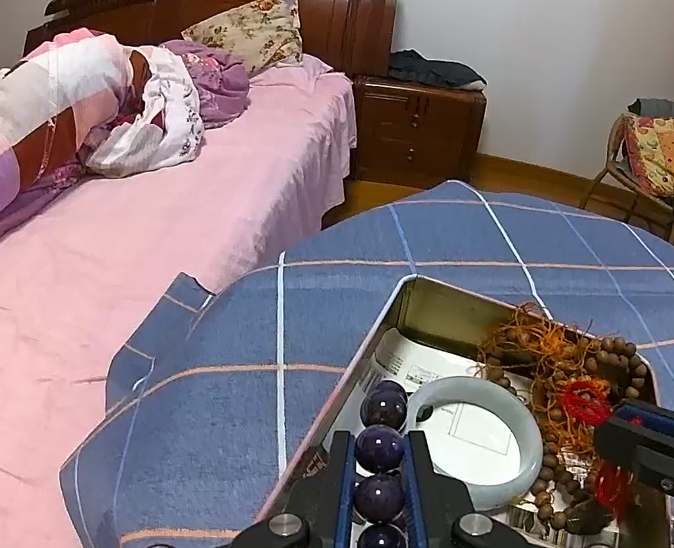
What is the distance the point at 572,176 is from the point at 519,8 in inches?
38.37

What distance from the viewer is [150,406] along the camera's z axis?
20.2cm

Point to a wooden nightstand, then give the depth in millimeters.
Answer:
(418, 127), 1623 millimeters

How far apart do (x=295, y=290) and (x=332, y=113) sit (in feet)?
3.663

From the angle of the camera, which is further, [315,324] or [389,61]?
[389,61]

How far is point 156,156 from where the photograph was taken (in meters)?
0.800

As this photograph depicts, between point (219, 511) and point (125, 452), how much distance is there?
7.1 cm

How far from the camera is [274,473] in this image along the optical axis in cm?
16.5

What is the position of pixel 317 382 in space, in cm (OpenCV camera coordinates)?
(-1.0, 5.4, 20.6)

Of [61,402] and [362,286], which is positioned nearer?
[362,286]

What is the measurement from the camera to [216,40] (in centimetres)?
143.9

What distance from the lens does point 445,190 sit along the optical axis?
394mm

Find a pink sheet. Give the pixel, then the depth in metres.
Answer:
(134, 249), 0.567 metres

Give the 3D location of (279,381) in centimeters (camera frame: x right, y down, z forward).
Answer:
(-3.0, 5.4, 20.6)

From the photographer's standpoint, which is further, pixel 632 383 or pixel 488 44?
pixel 488 44

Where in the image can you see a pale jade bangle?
(530,446)

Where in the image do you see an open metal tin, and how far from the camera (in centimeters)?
(438, 303), 22.3 centimeters

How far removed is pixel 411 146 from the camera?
1.673 meters

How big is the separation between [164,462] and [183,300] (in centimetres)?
31.7

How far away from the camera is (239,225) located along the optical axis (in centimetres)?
64.1

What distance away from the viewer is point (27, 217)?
65.1cm
